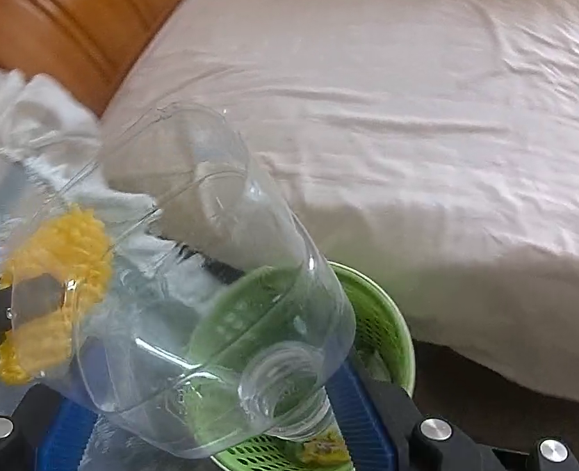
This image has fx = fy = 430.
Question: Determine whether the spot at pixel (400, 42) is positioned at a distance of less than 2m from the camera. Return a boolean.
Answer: true

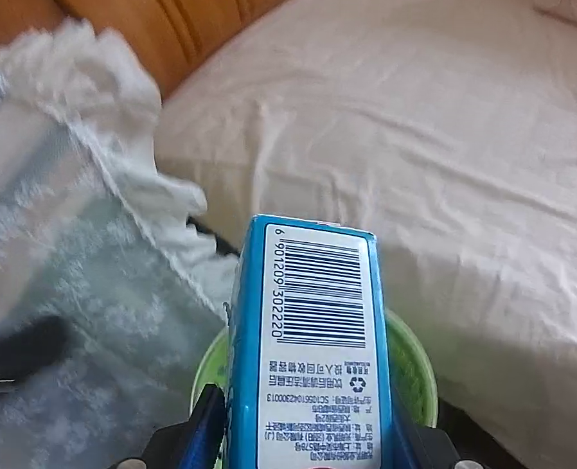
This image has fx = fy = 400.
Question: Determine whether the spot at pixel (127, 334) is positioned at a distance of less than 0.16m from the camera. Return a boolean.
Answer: false

